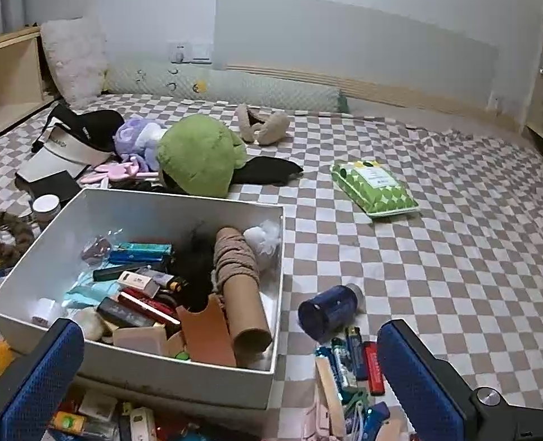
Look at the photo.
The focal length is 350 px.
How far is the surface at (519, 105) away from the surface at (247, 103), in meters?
1.221 m
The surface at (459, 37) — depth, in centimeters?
110.2 cm
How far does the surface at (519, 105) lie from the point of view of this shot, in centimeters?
121.7 cm
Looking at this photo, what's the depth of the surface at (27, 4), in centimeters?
104.0 cm
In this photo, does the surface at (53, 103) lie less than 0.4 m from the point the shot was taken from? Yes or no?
no
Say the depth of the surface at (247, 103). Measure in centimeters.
117.8 cm
